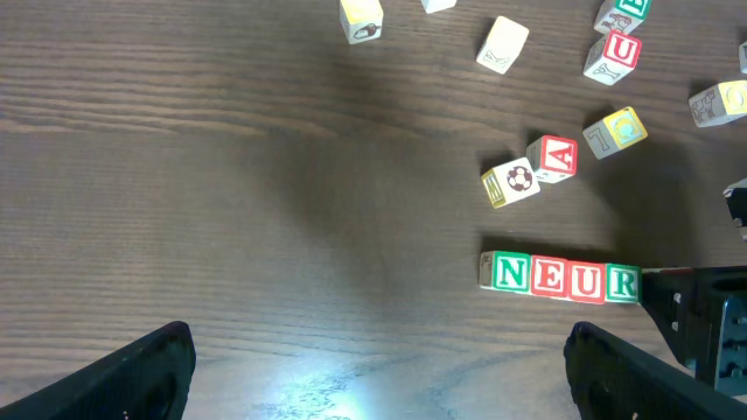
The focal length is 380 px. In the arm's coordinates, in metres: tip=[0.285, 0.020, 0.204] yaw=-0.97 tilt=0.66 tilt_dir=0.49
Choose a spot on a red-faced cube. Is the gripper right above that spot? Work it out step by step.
Red-faced cube: at (587, 274)
Where the gripper would land: (352, 304)
Offset right in the image ≈ 0.180 m
Offset up in the image ≈ 0.024 m
Image right, in the arm's axes = (cos(yaw), sin(yaw)) = (cos(-0.97), sin(-0.97)) = (0.565, -0.825)
Image up, in the arm's axes = (-sin(yaw), cos(yaw)) = (0.825, 0.565)
Move = offset right * image right + offset up * image up = 0.180 * (0.565, -0.825) + 0.024 * (0.825, 0.565) = (0.121, -0.135) m
Target = tip + move = (0.285, 0.020) + (0.121, -0.135) = (0.406, -0.115) m
Distance to move = sqrt(0.121^2 + (-0.135)^2) = 0.181 m
Lined up (within 0.02 m)? 0.181 >= 0.02, so no
